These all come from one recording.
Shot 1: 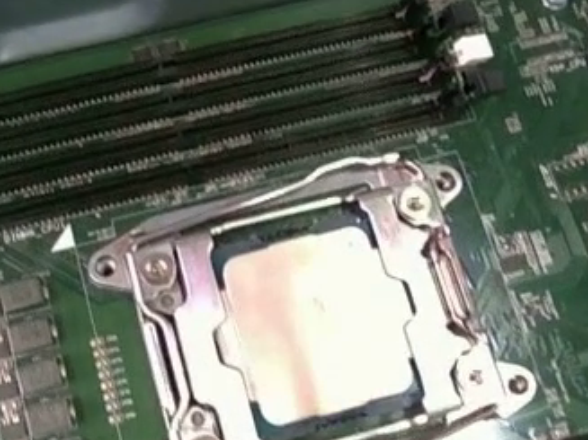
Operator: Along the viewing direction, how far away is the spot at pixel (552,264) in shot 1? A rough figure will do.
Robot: 20 cm
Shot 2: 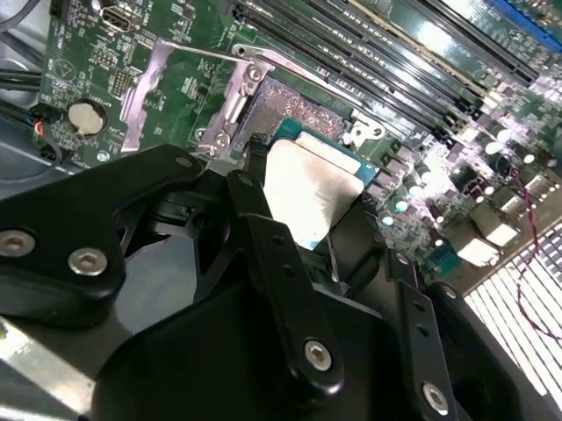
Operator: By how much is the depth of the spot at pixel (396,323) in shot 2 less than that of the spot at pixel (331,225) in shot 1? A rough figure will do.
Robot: 11 cm
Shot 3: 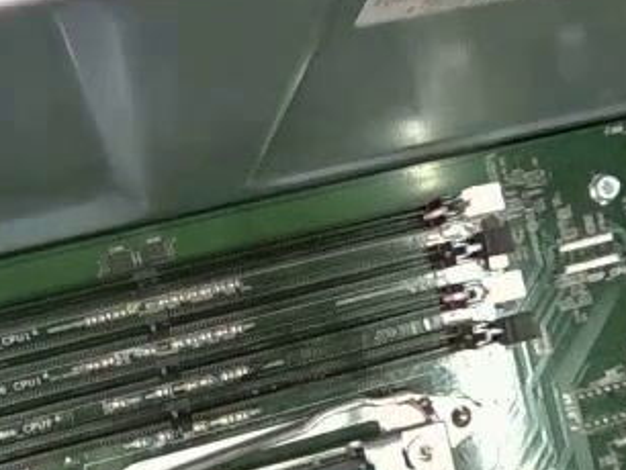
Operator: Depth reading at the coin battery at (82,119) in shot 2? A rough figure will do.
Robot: 21 cm
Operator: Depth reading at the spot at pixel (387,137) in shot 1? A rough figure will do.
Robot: 20 cm
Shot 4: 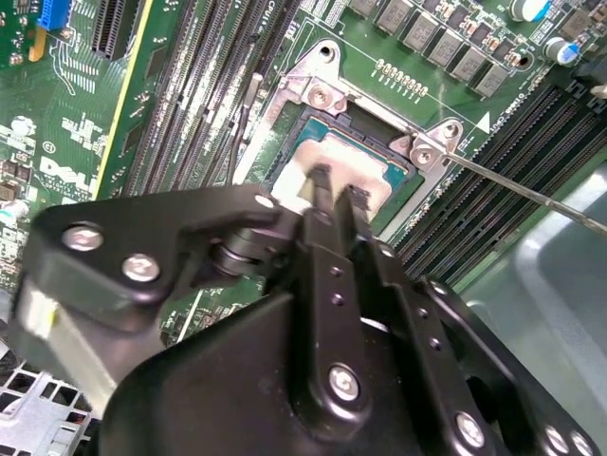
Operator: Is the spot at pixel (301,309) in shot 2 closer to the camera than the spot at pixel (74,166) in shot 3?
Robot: yep
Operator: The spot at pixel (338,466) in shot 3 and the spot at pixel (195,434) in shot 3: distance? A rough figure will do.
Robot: 3 cm
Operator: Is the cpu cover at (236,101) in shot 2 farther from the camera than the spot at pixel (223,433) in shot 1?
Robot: yep
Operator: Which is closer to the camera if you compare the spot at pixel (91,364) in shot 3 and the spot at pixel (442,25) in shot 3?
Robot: the spot at pixel (442,25) in shot 3
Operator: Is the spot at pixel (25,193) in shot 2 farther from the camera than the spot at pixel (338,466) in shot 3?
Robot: nope
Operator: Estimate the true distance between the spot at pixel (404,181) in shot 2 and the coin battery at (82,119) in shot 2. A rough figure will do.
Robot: 21 cm
